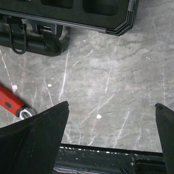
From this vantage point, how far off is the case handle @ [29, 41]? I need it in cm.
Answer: approximately 25.7 centimetres
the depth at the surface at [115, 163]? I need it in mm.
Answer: approximately 320 millimetres
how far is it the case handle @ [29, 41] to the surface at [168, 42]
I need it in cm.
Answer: approximately 20.6 centimetres
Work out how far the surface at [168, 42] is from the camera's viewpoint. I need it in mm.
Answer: approximately 200 millimetres
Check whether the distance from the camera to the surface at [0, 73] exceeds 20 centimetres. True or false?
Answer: true
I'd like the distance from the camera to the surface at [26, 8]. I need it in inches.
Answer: approximately 8.0 inches
